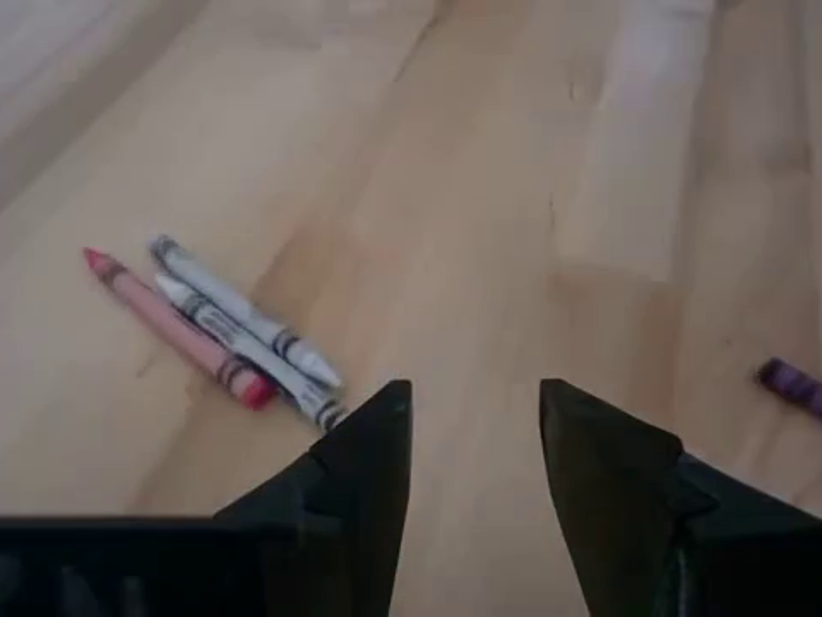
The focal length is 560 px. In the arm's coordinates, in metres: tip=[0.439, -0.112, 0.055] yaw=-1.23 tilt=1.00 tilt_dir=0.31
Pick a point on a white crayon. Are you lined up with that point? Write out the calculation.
White crayon: pixel (175, 257)
Spot straight below the gripper: (465, 503)
Error right in the picture: about -0.099 m
Error up in the picture: about 0.082 m
Picture right, in the arm's axes = (cos(yaw), sin(yaw)) = (cos(-1.23), sin(-1.23)) = (0.334, -0.942)
Picture up, in the arm's axes = (-sin(yaw), cos(yaw)) = (0.942, 0.334)
Move = error right * picture right + error up * picture up = -0.099 * (0.334, -0.942) + 0.082 * (0.942, 0.334) = (0.044, 0.121) m
Goal = tip + move = (0.439, -0.112) + (0.044, 0.121) = (0.483, 0.009) m
Length of the move = sqrt(0.044^2 + 0.121^2) = 0.129 m
Lined up (within 0.02 m)? 0.129 >= 0.02, so no
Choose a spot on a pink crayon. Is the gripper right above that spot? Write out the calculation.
Pink crayon: pixel (250, 388)
Spot straight below the gripper: (465, 503)
Error right in the picture: about -0.065 m
Error up in the picture: about 0.034 m
Picture right, in the arm's axes = (cos(yaw), sin(yaw)) = (cos(-1.23), sin(-1.23)) = (0.334, -0.942)
Picture up, in the arm's axes = (-sin(yaw), cos(yaw)) = (0.942, 0.334)
Move = error right * picture right + error up * picture up = -0.065 * (0.334, -0.942) + 0.034 * (0.942, 0.334) = (0.010, 0.073) m
Goal = tip + move = (0.439, -0.112) + (0.010, 0.073) = (0.449, -0.039) m
Length of the move = sqrt(0.010^2 + 0.073^2) = 0.074 m
Lined up (within 0.02 m)? 0.074 >= 0.02, so no
